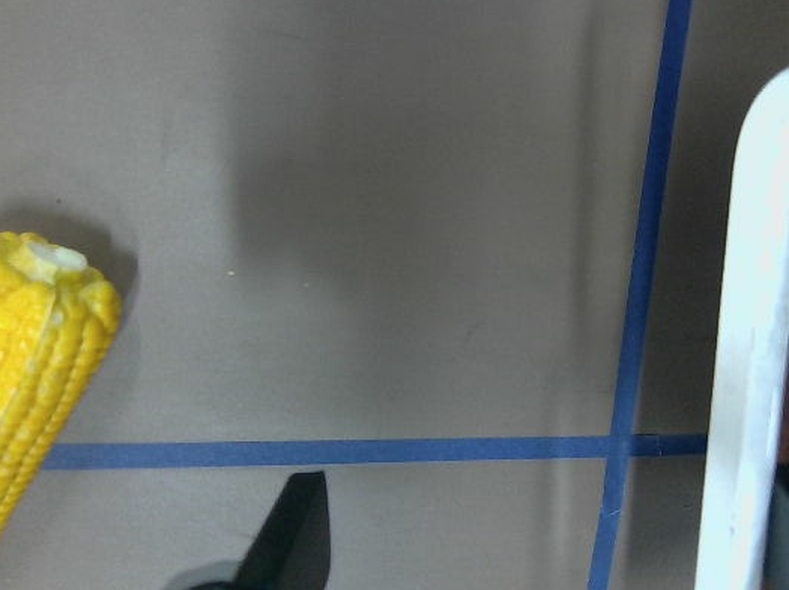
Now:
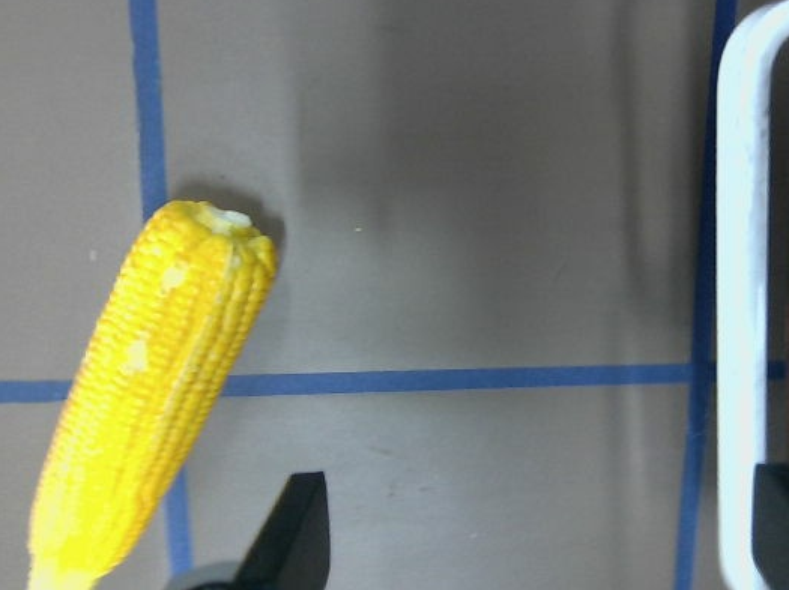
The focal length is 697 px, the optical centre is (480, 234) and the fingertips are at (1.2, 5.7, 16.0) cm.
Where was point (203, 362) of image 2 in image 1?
[9, 442]
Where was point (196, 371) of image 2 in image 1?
out of view
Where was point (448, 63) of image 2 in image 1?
[354, 82]
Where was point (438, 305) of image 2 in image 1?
[325, 366]
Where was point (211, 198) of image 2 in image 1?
[41, 228]
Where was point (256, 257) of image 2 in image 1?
[88, 310]
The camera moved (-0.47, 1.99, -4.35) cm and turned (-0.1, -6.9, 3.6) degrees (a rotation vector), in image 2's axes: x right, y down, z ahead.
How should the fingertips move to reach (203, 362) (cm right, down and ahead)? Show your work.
Same point in image 1: (9, 442)
Lens distortion: small
Without the rotation = (9, 442) rotated by (0.1, 6.9, -3.6) degrees = (135, 451)
Parallax in y = 451 - 362 = 89 px
Pixels from centre = 451 - 234 = 217 px
Depth = (focal length * move down - pixels from centre * move ahead) / parallax = (697 * 1.99 - 217 * (-4.35)) / 89 = (1387.03 - (-943.95)) / 89 = 2330.98 / 89 = 26.2 cm
Right of the camera = (x - centre x) * depth / focal length = (203 - 480) * 26.2 / 697 = -10.4 cm
Down from the camera = (y - centre y) * depth / focal length = (362 - 234) * 26.2 / 697 = 4.8 cm
From the fingertips = (right, down, depth) - fingertips = (-10.4, 4.8, 26.2) - (1.2, 5.7, 16.0) = (-11.6, -0.9, 10.2) cm
Between the fingers? no
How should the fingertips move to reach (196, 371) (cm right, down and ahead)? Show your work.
Same point in image 1: out of view, so can't triangulate
Estimated depth ≈ 25.7 cm
Right of the camera = (x - centre x) * depth / focal length = (196 - 480) * 25.7 / 697 = -10.5 cm
Down from the camera = (y - centre y) * depth / focal length = (371 - 234) * 25.7 / 697 = 5.1 cm
From the fingertips = (right, down, depth) - fingertips = (-10.5, 5.1, 25.7) - (1.2, 5.7, 16.0) = (-11.7, -0.6, 9.7) cm
Between the fingers? no
